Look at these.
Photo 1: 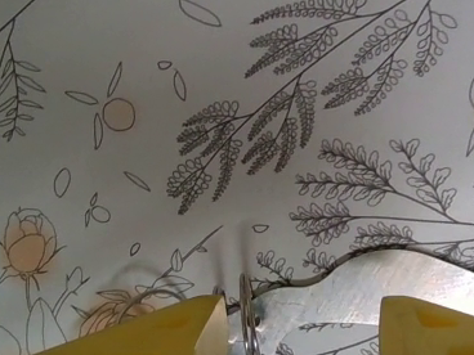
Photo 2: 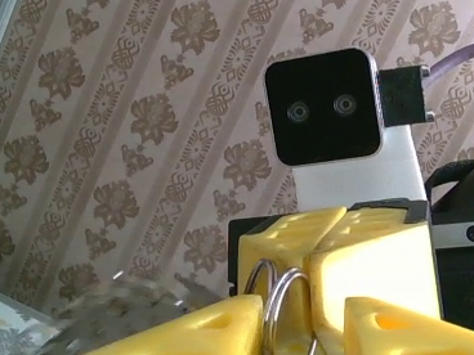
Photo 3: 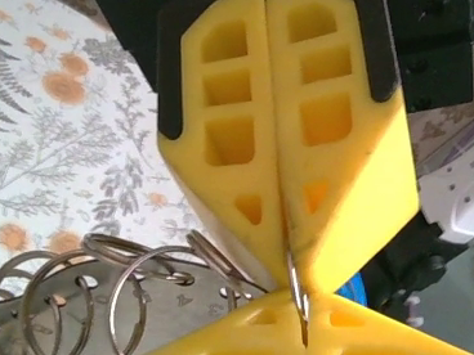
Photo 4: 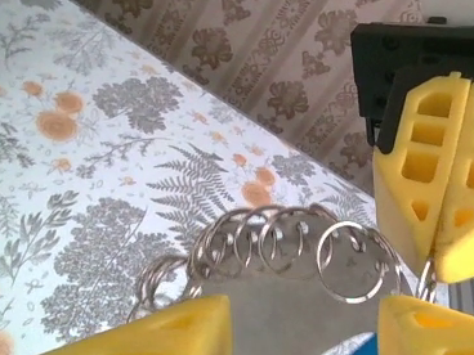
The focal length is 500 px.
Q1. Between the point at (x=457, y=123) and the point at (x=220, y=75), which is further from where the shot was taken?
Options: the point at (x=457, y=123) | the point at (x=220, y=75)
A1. the point at (x=220, y=75)

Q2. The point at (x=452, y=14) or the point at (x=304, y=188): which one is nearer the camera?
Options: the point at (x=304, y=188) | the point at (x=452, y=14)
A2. the point at (x=452, y=14)

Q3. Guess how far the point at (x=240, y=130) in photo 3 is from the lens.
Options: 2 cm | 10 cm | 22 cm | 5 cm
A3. 10 cm

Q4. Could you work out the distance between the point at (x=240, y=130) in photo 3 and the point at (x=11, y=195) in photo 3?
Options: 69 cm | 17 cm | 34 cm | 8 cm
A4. 34 cm

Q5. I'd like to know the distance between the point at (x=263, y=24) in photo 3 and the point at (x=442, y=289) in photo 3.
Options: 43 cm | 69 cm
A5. 69 cm

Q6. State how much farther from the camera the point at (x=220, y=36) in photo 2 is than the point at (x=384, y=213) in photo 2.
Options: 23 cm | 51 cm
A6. 51 cm

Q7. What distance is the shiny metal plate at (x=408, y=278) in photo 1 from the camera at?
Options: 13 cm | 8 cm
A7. 13 cm

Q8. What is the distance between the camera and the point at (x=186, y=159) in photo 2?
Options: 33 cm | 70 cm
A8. 70 cm

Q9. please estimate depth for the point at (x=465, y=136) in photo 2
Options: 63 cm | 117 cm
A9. 63 cm

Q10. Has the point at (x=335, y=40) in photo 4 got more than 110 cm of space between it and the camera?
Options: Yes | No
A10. No

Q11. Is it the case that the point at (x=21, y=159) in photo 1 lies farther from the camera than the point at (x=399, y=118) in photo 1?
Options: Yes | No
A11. Yes

